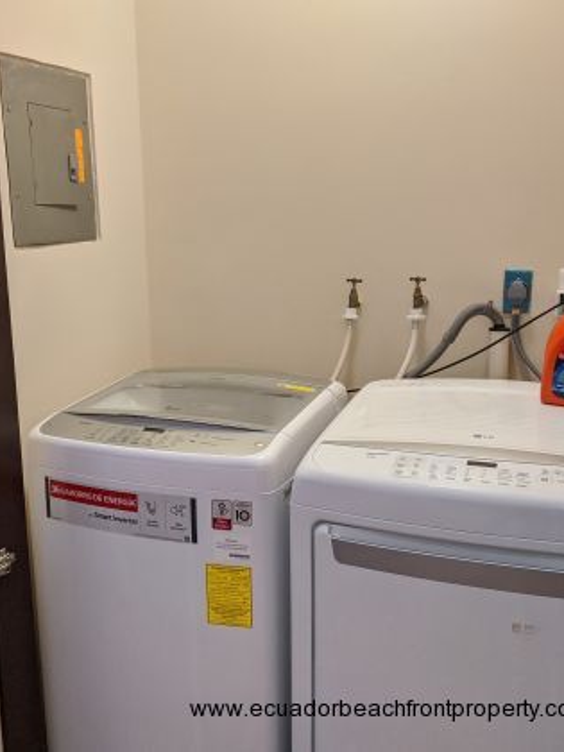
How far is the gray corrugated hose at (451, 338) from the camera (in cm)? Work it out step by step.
Edge pixels: (403, 377), (503, 317)
Real span ~ 27.8 cm
Span in the image = sqrt((503 - 403)**2 + (377 - 317)**2) = 117 px
Focal length ~ 810 px
Distance from the camera = focal length * real span / span in the image = 810 * 27.8 / 117 = 192.5 cm
